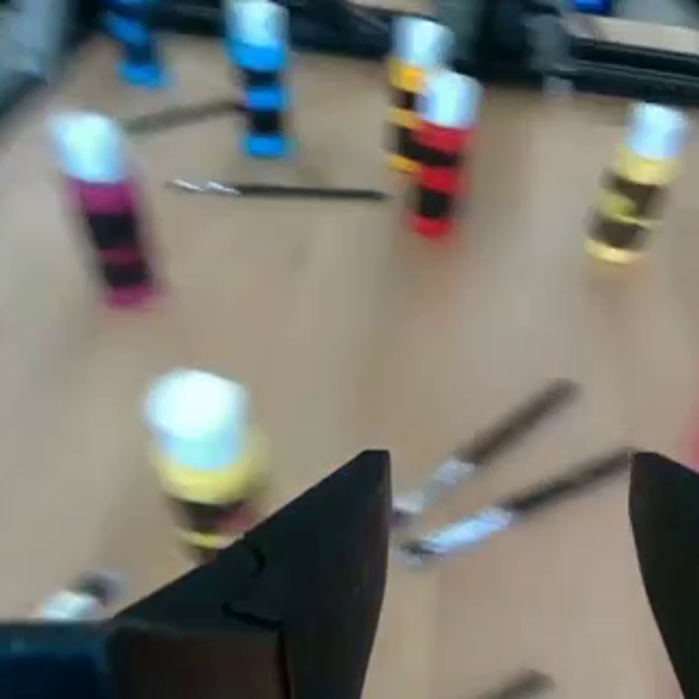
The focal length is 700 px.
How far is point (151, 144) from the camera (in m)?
0.496
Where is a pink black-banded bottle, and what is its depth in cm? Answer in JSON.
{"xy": [86, 134], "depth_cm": 32.2}
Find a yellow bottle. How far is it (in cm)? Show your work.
Position in the image: (640, 174)
Edges: (607, 260), (666, 108)
Span in the image = sqrt((666 - 607)^2 + (260 - 108)^2) = 163 px
Physical span ≈ 10.0 cm
Depth = focal length * physical span / span in the image = 700 * 10.0 / 163 = 42.9 cm
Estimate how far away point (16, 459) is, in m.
0.313
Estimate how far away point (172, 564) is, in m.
0.289
